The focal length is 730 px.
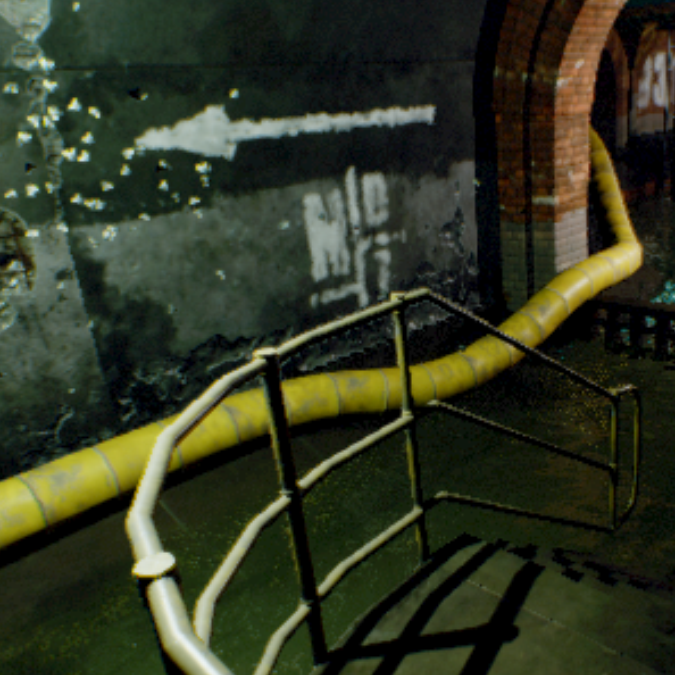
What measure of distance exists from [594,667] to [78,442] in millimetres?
4156

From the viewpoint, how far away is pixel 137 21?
17.1 feet

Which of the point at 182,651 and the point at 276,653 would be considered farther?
the point at 276,653

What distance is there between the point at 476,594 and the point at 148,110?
13.3ft

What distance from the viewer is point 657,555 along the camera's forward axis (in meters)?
4.27

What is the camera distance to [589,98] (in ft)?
25.1

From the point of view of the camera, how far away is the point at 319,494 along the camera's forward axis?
5688mm

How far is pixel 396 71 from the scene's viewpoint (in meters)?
6.75

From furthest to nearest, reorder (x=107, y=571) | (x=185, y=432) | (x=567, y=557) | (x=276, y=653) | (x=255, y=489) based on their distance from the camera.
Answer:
(x=255, y=489), (x=107, y=571), (x=567, y=557), (x=276, y=653), (x=185, y=432)

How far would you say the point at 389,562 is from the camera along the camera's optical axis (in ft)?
16.2

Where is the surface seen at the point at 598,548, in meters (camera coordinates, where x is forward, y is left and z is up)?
(4.48, -1.73, -1.40)

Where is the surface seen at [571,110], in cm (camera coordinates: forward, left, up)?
(749, -248, 236)

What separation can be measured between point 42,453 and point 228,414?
126 centimetres

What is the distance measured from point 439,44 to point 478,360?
9.69 feet

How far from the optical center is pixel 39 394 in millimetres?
5351

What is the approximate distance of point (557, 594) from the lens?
2.87 metres

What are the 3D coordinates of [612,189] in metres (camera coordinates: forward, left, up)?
(10.20, -4.02, 2.13)

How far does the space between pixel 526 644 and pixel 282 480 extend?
114 centimetres

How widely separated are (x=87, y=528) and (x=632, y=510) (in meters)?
3.86

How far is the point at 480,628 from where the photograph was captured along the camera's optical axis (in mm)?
2762

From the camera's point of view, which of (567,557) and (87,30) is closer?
(567,557)

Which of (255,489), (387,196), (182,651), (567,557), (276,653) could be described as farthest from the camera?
(387,196)

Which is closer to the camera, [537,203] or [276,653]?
[276,653]
